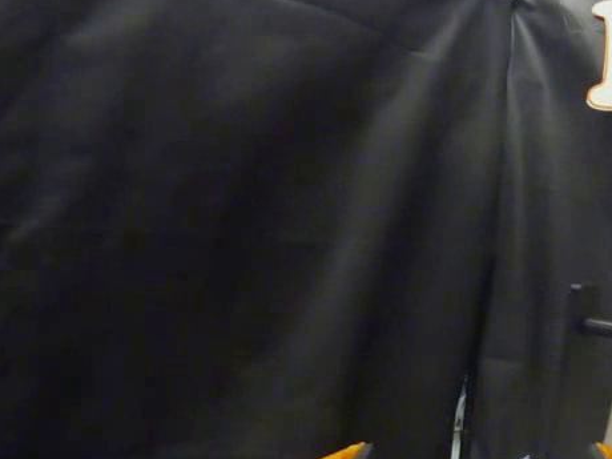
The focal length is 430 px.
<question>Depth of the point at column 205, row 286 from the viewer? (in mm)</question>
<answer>Maybe 540 mm.</answer>
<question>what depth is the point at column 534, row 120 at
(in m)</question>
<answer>Roughly 0.737 m.</answer>
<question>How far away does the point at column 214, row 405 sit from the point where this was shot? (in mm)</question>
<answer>That's 531 mm.</answer>
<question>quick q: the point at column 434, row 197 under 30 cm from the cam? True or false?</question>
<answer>False</answer>
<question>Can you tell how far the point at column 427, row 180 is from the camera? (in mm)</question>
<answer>Looks like 699 mm.</answer>
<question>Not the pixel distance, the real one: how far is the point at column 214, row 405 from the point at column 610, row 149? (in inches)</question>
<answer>roughly 31.9 in</answer>
